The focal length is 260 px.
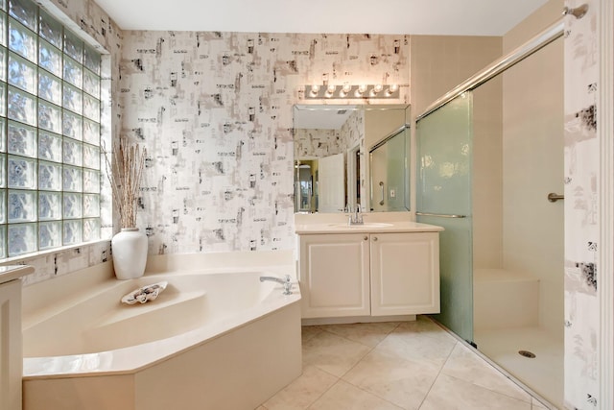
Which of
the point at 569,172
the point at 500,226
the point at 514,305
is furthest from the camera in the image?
the point at 500,226

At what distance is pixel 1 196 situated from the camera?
1.24 m

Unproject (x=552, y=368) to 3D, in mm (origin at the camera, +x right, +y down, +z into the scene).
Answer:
(1384, 921, 1440)

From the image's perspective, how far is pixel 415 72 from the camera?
7.43 ft

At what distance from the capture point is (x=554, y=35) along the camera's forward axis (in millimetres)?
1068

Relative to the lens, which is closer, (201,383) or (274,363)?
(201,383)

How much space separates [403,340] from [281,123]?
1916 mm

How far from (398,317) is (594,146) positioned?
1643 mm

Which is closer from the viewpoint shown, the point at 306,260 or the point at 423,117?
the point at 306,260

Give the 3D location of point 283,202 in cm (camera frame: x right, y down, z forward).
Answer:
(-20, -2, 220)

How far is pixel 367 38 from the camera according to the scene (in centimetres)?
222

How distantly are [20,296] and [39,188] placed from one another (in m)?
0.87

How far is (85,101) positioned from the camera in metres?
1.81

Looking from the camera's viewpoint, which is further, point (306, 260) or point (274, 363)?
point (306, 260)

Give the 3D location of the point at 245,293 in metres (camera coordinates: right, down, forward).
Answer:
(-0.47, 0.67, 1.92)

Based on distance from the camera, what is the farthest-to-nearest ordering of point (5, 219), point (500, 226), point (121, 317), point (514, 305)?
point (500, 226)
point (514, 305)
point (121, 317)
point (5, 219)

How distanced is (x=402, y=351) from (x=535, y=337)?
0.95 metres

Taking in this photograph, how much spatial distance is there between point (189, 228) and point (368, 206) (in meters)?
1.54

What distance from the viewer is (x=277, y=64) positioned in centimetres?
217

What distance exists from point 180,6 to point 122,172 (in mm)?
1308

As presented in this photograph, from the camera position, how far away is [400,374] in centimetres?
144

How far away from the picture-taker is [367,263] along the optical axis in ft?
5.92

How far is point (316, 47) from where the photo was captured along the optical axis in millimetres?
2191
